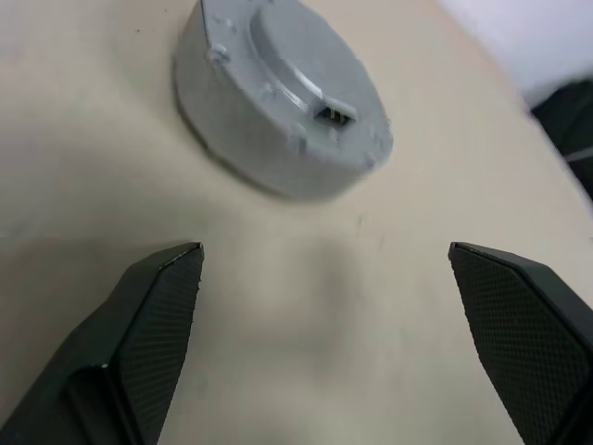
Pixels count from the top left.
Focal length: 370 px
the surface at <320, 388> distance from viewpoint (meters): 0.11
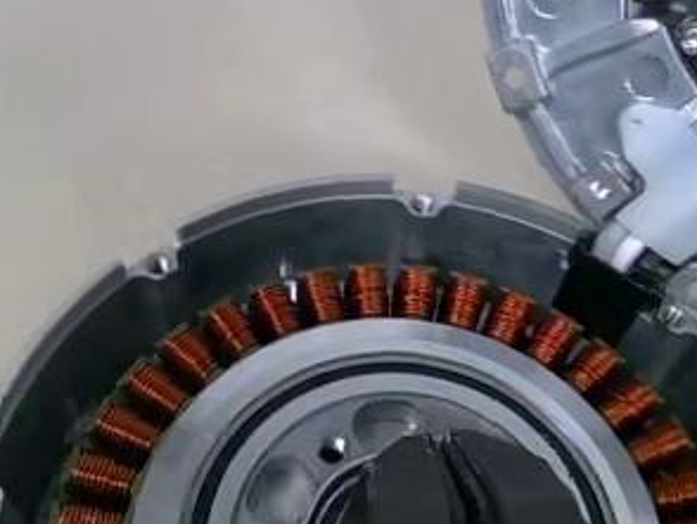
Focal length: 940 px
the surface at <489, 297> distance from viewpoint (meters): 0.12
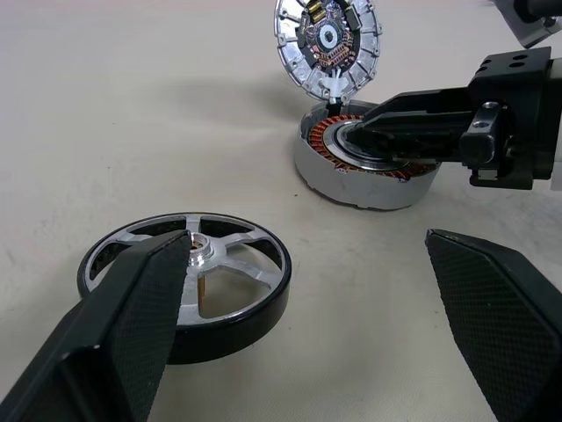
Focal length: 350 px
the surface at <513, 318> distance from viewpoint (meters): 0.07
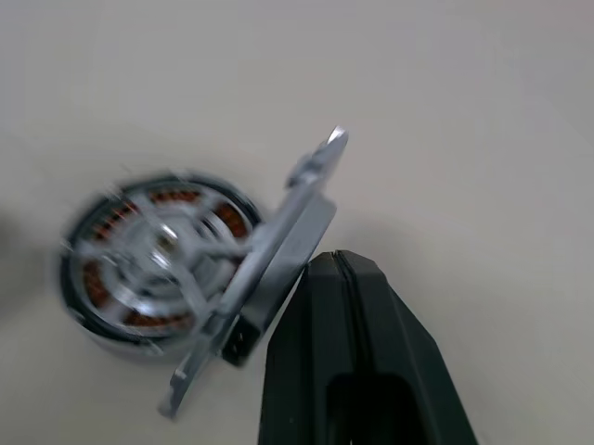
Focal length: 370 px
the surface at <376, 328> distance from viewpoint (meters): 0.06
